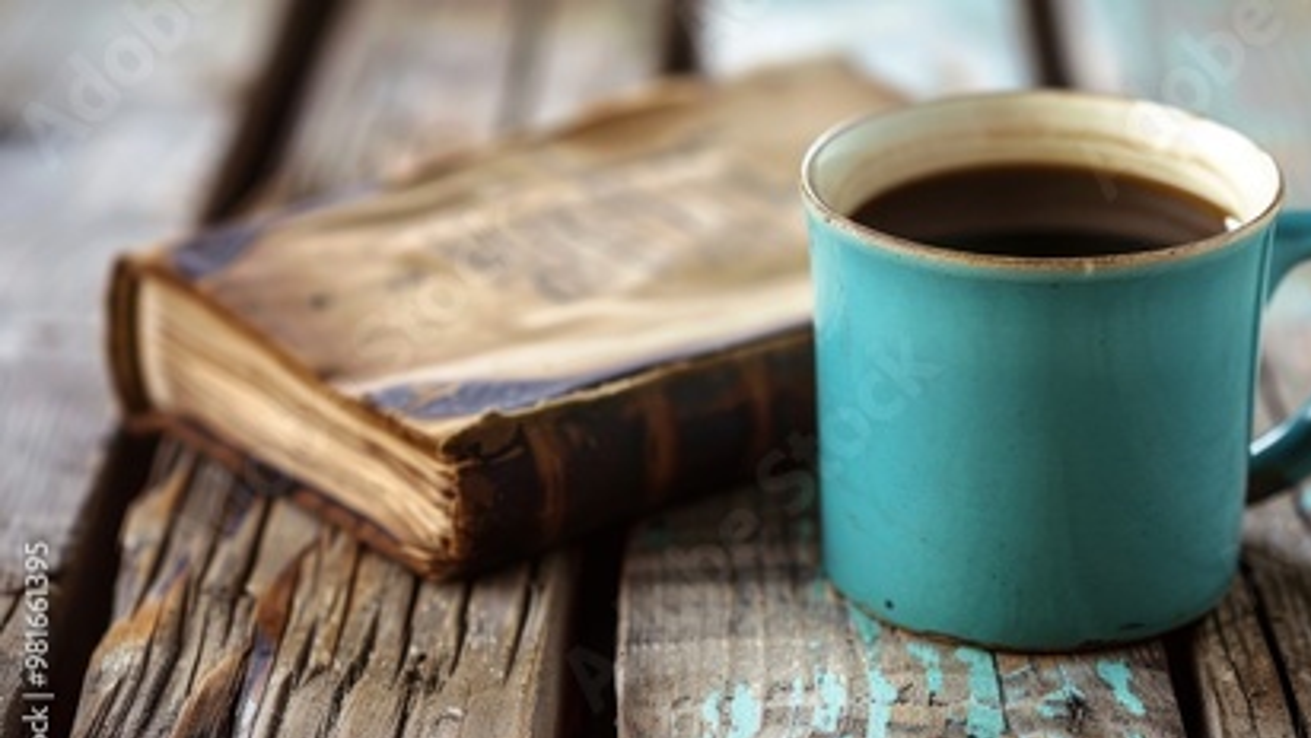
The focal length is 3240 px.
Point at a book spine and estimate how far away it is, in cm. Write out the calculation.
Pixel: (634, 450)
Edges: (456, 523), (813, 380)
Span in pixels = sqrt((813 - 456)**2 + (523 - 380)**2) = 385 px
True span ~ 7.4 cm
Depth = focal length * true span / span in pixels = 3240 * 7.4 / 385 = 62.3 cm
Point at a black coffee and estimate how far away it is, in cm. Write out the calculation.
Pixel: (1042, 211)
Edges: (851, 214), (1226, 217)
Span in pixels = sqrt((1226 - 851)**2 + (217 - 214)**2) = 375 px
True span ~ 7.1 cm
Depth = focal length * true span / span in pixels = 3240 * 7.1 / 375 = 61.3 cm
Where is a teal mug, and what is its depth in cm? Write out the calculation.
Pixel: (1058, 376)
Edges: (835, 586), (1280, 179)
Span in pixels = sqrt((1280 - 835)**2 + (586 - 179)**2) = 603 px
True span ~ 10.8 cm
Depth = focal length * true span / span in pixels = 3240 * 10.8 / 603 = 58.0 cm
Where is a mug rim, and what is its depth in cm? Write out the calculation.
Pixel: (1013, 259)
Edges: (803, 182), (1280, 201)
Span in pixels = sqrt((1280 - 803)**2 + (201 - 182)**2) = 477 px
True span ~ 8.3 cm
Depth = focal length * true span / span in pixels = 3240 * 8.3 / 477 = 56.4 cm
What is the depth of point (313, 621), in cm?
60.3
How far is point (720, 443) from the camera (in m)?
0.637
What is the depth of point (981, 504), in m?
0.577
